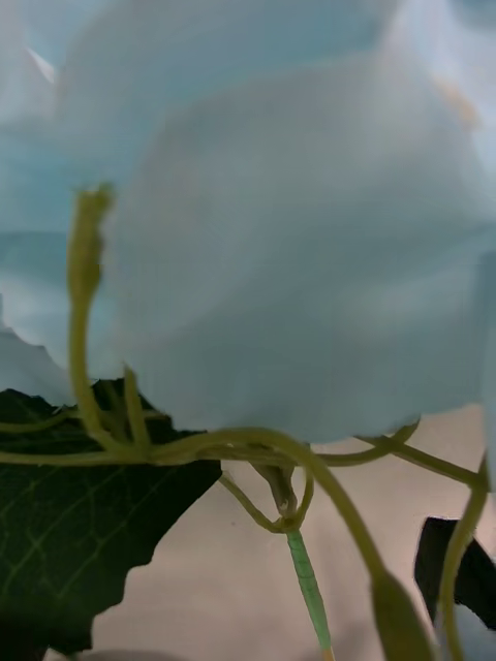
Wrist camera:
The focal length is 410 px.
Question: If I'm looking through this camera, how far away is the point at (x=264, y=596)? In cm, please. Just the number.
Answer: 13.7

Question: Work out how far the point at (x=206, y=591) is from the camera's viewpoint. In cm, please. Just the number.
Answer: 13.2

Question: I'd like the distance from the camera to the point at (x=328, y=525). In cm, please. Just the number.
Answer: 13.5

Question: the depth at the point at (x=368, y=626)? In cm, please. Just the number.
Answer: 15.2

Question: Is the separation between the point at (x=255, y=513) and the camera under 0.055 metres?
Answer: no

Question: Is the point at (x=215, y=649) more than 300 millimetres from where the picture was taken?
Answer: no

